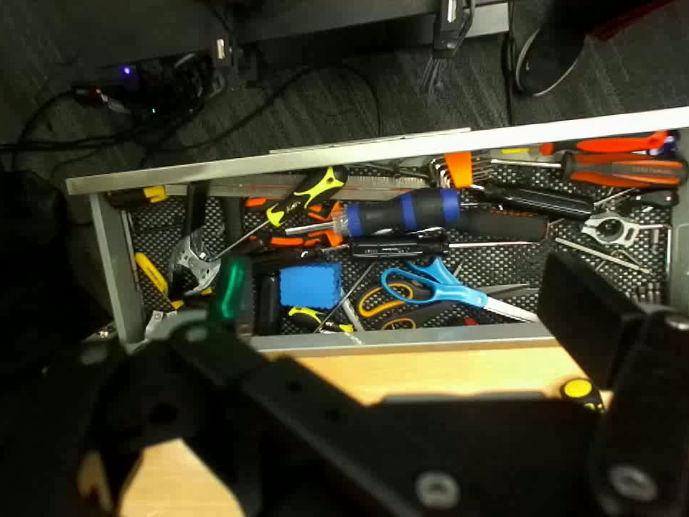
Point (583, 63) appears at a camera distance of 121.2cm.
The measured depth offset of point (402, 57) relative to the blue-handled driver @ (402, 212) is 73.4cm.
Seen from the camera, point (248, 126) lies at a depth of 135.4cm.
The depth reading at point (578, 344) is 14.6cm.
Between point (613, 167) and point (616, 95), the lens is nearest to point (613, 167).
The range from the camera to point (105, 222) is 58.9cm.
